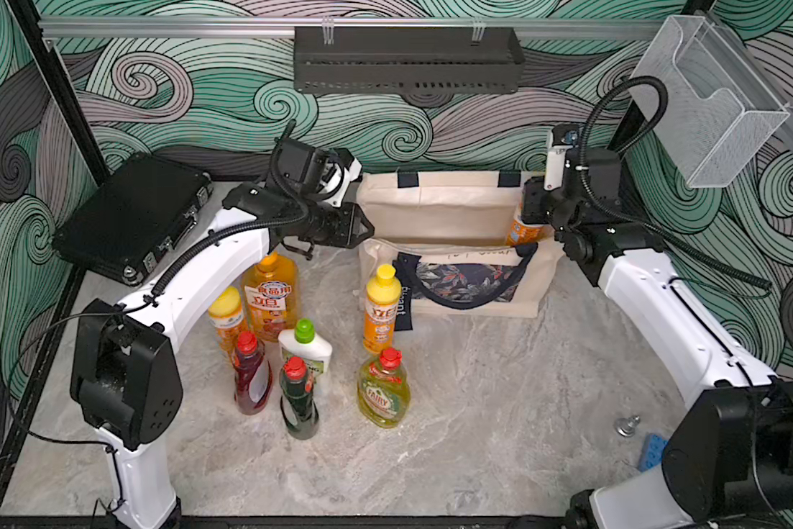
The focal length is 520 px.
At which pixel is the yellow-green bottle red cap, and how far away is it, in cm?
(385, 393), 78.9 cm
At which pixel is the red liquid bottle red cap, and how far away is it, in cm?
(254, 378), 79.3 cm
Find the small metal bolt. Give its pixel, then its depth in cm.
(625, 427), 84.8 cm
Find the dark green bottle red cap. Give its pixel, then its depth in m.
(301, 416), 0.775 m
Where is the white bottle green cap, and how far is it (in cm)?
(303, 341), 78.5 cm
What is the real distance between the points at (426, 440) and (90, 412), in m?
0.550
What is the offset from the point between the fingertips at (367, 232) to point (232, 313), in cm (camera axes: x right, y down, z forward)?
-21.0, 12.2, -5.2
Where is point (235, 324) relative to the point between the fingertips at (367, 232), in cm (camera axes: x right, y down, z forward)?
-21.0, 14.3, -2.6
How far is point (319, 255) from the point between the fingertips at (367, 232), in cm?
27.4
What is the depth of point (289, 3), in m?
0.971
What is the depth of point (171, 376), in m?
0.495
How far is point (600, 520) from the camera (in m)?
0.635
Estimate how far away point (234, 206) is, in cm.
61.5
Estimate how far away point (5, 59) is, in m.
0.912
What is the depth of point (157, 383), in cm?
47.5
